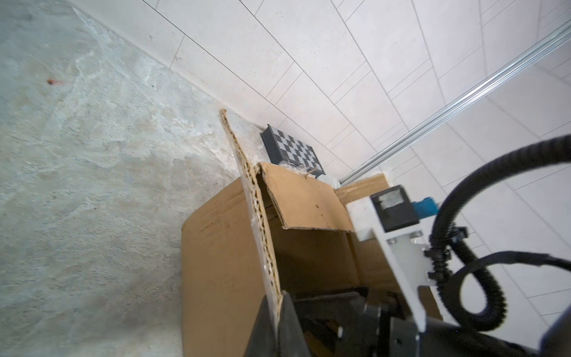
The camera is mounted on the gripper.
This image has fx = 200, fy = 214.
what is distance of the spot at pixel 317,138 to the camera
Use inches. 29.6
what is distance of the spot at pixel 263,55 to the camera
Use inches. 19.9
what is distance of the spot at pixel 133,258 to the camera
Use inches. 8.9
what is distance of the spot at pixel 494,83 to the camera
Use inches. 25.7
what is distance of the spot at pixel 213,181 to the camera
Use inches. 14.5
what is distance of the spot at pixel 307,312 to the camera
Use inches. 5.7
